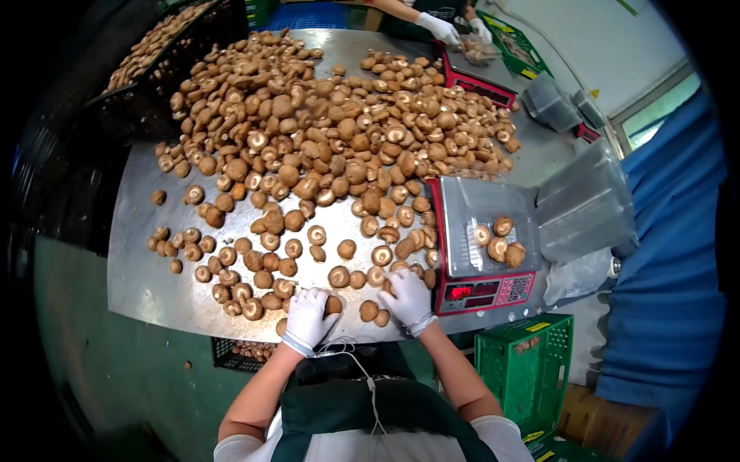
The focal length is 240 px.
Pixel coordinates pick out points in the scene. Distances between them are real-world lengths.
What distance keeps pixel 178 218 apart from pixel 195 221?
0.222 feet

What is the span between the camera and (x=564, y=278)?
49.7cm

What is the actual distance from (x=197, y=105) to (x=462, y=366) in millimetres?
841

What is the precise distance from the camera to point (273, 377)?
33.6 centimetres

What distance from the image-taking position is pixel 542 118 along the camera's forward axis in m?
0.754

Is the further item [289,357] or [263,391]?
[289,357]

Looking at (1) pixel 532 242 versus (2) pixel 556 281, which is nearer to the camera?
(1) pixel 532 242

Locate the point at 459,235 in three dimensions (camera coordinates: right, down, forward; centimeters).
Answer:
(18.2, -0.2, 46.2)

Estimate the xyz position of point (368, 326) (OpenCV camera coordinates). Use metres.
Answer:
(-0.004, 0.199, 0.500)

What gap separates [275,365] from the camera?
0.351 metres

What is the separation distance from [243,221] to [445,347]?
20.26 inches

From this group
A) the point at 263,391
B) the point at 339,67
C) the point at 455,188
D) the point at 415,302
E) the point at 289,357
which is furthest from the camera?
the point at 339,67

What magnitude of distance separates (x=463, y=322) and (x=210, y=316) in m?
0.621

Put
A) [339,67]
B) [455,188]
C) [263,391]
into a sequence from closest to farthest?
[263,391]
[455,188]
[339,67]

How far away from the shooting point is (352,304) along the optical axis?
50.4cm

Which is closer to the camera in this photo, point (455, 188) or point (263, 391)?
point (263, 391)

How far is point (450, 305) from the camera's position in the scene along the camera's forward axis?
493 millimetres

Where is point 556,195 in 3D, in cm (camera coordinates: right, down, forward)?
(53.4, -11.8, 52.3)

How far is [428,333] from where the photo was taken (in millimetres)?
408

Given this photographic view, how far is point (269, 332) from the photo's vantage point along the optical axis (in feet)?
1.541

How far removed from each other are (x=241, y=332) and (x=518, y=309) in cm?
74.1

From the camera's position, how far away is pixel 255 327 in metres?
0.466

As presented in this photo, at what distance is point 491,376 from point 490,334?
0.538 ft
